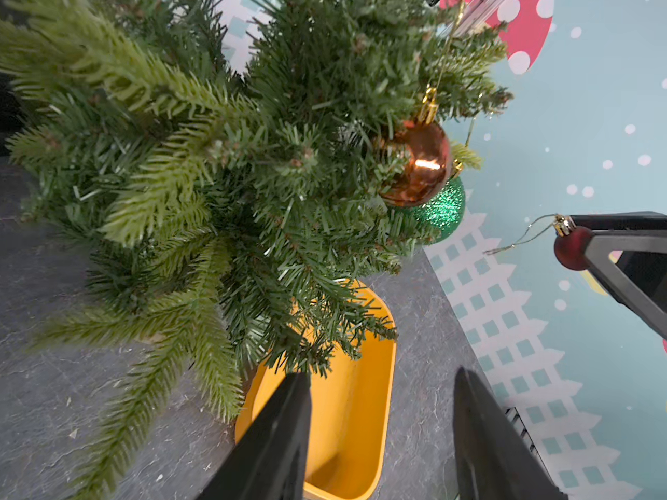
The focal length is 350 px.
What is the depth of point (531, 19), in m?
0.709
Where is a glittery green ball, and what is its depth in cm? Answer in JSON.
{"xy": [442, 210], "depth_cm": 22.0}
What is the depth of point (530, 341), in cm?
73.1
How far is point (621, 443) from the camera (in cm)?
64.2
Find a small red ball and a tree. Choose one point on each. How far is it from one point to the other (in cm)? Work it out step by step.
Small red ball: at (570, 245), depth ≈ 22.6 cm
Tree: at (214, 283), depth ≈ 22.4 cm
Offset in the image plane ≈ 23.1 cm
Depth offset = 22.6 - 22.4 = 0.2 cm
Straight-line distance = sqrt(offset in the image plane^2 + depth offset^2) = sqrt(23.1^2 + 0.2^2) = 23.1 cm
